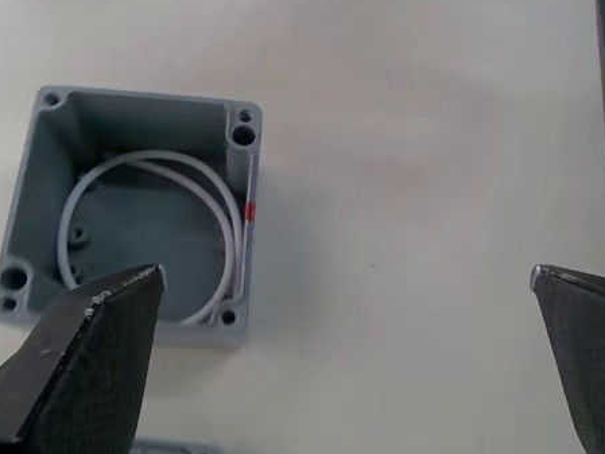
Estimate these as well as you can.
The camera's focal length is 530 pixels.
[request] Is the camera more than 5 inches away from the surface at <584, 66>? (Y/N)
[reply] Y.
[request] Compute the depth of the surface at <604, 349> in camera coordinates.
[reply] Approximately 3.1 inches.
[request] Work out how far the surface at <100, 394> is from the camera's viewpoint.
[reply] 2.7 inches or so.
[request] The surface at <135, 218> to the surface at <604, 349>, how far?
[reply] 6.0 inches or so.
[request] Estimate, in the real 3D scene, the distance from the surface at <584, 66> to the surface at <245, 446>.
[reply] Straight line: 8.9 inches.
[request] Along the viewing direction, how far away is the surface at <135, 218>?
[reply] Roughly 7.4 inches from the viewpoint.
[request] Check whether the distance from the camera to the surface at <245, 446> is below 9 inches. (Y/N)
[reply] Y.
